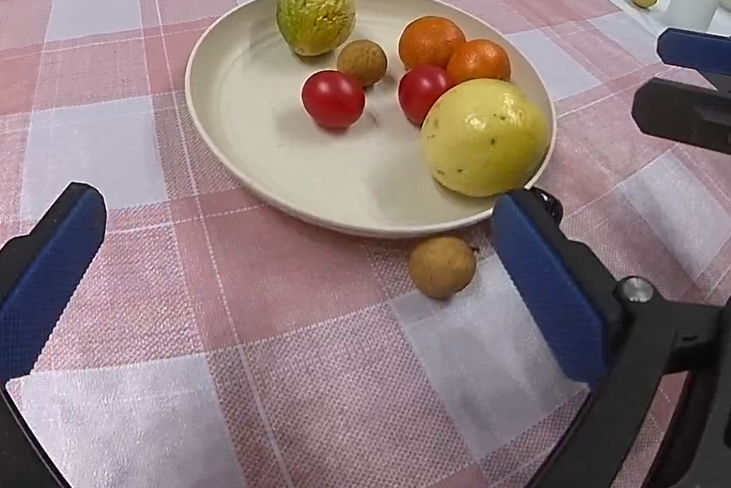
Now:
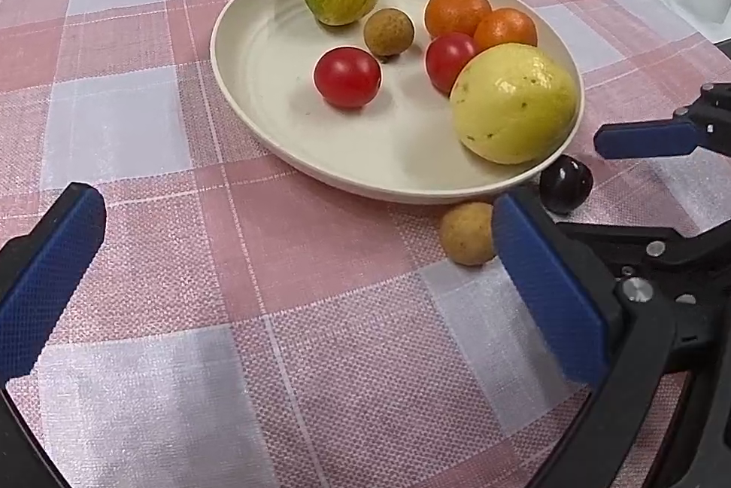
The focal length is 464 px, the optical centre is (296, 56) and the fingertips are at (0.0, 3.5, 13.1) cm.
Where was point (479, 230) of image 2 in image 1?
[447, 264]
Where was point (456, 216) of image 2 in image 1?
[425, 250]
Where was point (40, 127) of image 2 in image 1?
[19, 155]
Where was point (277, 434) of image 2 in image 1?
[253, 458]
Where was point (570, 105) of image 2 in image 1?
[539, 141]
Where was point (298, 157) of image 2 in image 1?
[269, 192]
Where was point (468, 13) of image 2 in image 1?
[442, 44]
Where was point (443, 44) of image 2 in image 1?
[416, 77]
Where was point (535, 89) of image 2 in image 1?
[505, 126]
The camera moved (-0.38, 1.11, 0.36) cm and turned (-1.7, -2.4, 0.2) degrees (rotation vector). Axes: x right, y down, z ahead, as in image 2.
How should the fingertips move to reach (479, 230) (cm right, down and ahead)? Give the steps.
Match in image 1: (447, 264)
Lens distortion: too large to triangulate
Estimated depth ≈ 17.2 cm
Right of the camera ≈ 7.6 cm
Down from the camera ≈ 7.2 cm
From the fingertips = (right, down, depth) − fingertips = (7.6, 7.2, 17.2) − (0.0, 3.5, 13.1) = (7.6, 3.7, 4.1) cm
Is that point where the fingertips would close? no
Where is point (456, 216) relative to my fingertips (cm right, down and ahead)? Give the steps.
Match in image 1: (425, 250)
Lens distortion: too large to triangulate
Estimated depth ≈ 18.0 cm
Right of the camera ≈ 6.8 cm
Down from the camera ≈ 6.8 cm
From the fingertips = (right, down, depth) − fingertips = (6.8, 6.8, 18.0) − (0.0, 3.5, 13.1) = (6.8, 3.3, 4.9) cm
Is that point where the fingertips would close? no
